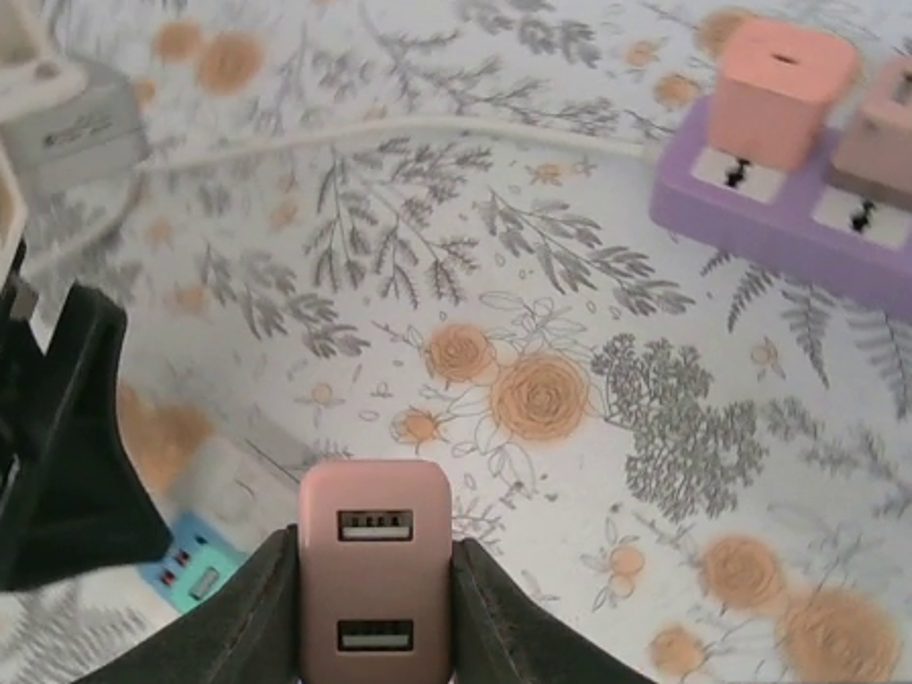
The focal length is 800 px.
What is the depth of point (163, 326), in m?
0.401
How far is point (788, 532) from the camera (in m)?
0.307
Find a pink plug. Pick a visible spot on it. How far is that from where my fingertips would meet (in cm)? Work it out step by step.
Where the fingertips would meet: at (377, 554), depth ≈ 14.9 cm
Pink plug: at (782, 72), depth ≈ 28.2 cm
Ahead = object depth − fingertip depth = 28.2 − 14.9 = 13.3 cm
Right of the fingertips ≈ 14.2 cm
Down from the fingertips ≈ -15.4 cm
Straight-line distance = √(ahead² + right² + down²) = √(13.3² + 14.2² + (-15.4)²) = 24.8 cm
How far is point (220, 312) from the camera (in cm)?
39.5
